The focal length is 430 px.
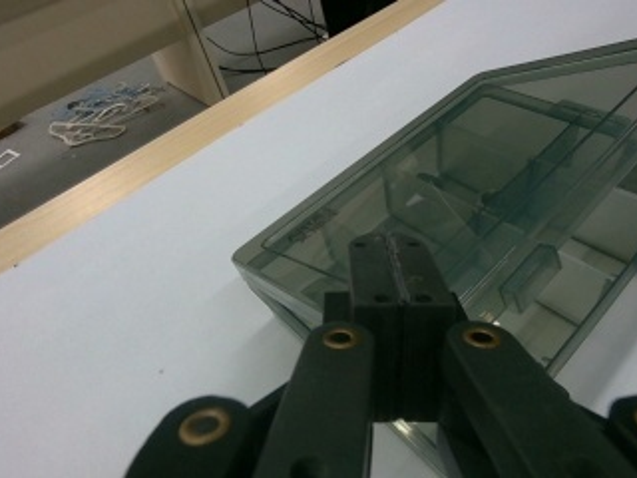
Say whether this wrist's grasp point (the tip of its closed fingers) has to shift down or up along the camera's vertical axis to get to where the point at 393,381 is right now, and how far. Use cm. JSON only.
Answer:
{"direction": "down", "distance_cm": 2.0}

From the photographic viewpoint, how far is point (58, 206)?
39.3cm

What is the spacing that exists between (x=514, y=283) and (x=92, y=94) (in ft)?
7.780

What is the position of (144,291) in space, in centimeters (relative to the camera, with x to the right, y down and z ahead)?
(-10.5, 3.2, 26.8)

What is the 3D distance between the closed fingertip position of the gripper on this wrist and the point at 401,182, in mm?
138

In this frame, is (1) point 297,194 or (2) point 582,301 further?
(1) point 297,194

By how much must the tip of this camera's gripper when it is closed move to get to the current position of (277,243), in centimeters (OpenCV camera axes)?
(-3.8, -0.4, 10.1)

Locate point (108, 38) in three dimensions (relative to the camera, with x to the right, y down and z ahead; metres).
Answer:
(-0.652, -0.624, 1.379)

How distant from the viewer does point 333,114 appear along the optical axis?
0.359 metres

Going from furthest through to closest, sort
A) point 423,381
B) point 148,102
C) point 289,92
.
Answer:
point 148,102 → point 289,92 → point 423,381

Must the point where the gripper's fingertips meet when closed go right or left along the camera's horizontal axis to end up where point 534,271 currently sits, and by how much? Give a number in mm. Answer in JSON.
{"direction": "right", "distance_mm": 44}

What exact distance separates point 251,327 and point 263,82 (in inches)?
12.67

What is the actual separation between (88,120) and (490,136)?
2.043 m

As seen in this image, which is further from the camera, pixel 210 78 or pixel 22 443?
pixel 210 78

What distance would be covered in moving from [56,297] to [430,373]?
0.275 meters

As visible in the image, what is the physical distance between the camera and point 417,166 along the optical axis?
9.78 inches

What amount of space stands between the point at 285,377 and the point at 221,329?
4.9 centimetres

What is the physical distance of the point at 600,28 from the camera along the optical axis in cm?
36.0

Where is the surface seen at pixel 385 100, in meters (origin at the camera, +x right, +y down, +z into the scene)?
(0.056, -0.115, 0.356)

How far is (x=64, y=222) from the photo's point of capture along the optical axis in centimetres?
37.4

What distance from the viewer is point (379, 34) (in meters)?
0.492

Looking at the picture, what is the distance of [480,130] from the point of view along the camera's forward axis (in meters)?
0.242

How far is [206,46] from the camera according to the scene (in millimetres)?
1563

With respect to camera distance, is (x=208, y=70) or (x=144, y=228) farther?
(x=208, y=70)

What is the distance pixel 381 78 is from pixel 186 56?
1.504 meters

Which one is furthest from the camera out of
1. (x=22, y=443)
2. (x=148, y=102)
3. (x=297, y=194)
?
(x=148, y=102)

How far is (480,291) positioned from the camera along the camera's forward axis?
0.112 m
